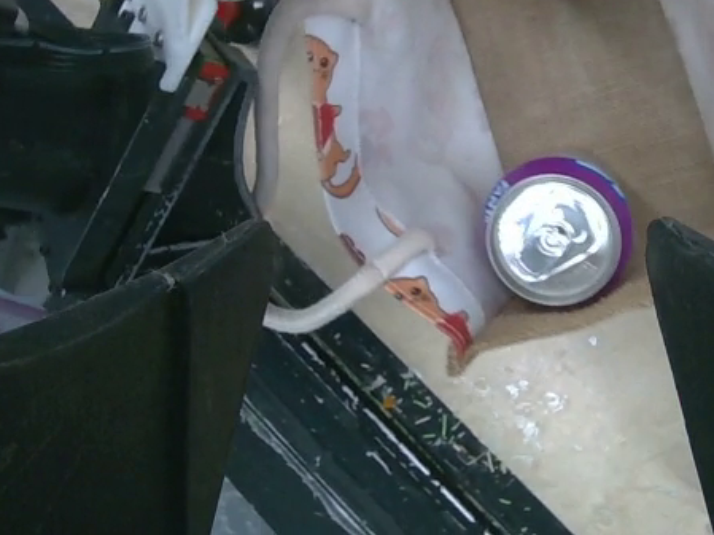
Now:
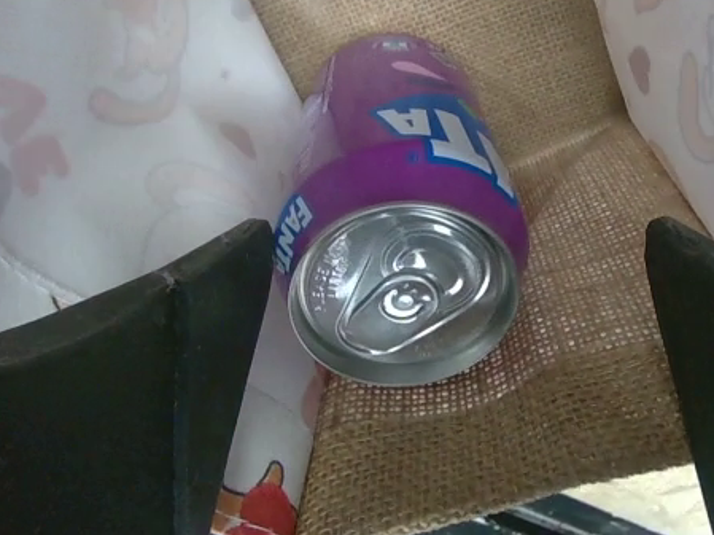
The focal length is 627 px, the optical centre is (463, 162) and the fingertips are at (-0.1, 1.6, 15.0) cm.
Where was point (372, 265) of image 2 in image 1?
[536, 216]
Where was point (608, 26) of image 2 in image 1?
[713, 144]
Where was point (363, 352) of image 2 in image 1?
[525, 276]
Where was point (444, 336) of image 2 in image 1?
[574, 277]
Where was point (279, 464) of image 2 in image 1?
[466, 313]
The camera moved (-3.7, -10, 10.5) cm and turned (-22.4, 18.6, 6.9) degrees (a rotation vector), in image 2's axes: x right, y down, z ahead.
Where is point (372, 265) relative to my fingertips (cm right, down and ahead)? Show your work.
Same point in image 1: (536, 216)
Lens distortion: small
Corrected for the turn = (536, 216) rotated by (22.4, -18.6, -6.9) degrees = (317, -35)
Disparity in y = -35 − 265 = -300 px
Pixels from centre = -35 − 162 = -197 px
Depth = (focal length × move down − pixels from centre × move ahead) ÷ disparity = (627 × (-10) − (-197) × 10.5) ÷ (-300) = (-6270 − (-2068.5)) ÷ (-300) = -4201.5 ÷ (-300) = 14.0 cm
Right of the camera = (x − centre x) × depth ÷ focal length = (372 − 463) × 14.0 ÷ 627 = -2.0 cm
Down from the camera = (y − centre y) × depth ÷ focal length = (265 − 162) × 14.0 ÷ 627 = 2.3 cm
From the fingertips = (right, down, depth) − fingertips = (-2.0, 2.3, 14.0) − (-0.1, 1.6, 15.0) = (-1.9, 0.7, -1.0) cm
Between the fingers? yes
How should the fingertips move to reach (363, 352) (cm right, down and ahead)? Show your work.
Same point in image 1: (525, 276)
Lens distortion: small
Corrected for the turn = (525, 276) rotated by (22.4, -18.6, -6.9) degrees = (315, 30)
Disparity in y = 30 − 352 = -322 px
Pixels from centre = 30 − 162 = -132 px
Depth = (focal length × move down − pixels from centre × move ahead) ÷ disparity = (627 × (-10) − (-132) × 10.5) ÷ (-322) = (-6270 − (-1386)) ÷ (-322) = -4884 ÷ (-322) = 15.2 cm
Right of the camera = (x − centre x) × depth ÷ focal length = (363 − 463) × 15.2 ÷ 627 = -2.4 cm
Down from the camera = (y − centre y) × depth ÷ focal length = (352 − 162) × 15.2 ÷ 627 = 4.6 cm
From the fingertips = (right, down, depth) − fingertips = (-2.4, 4.6, 15.2) − (-0.1, 1.6, 15.0) = (-2.3, 3.0, 0.2) cm
Between the fingers? no
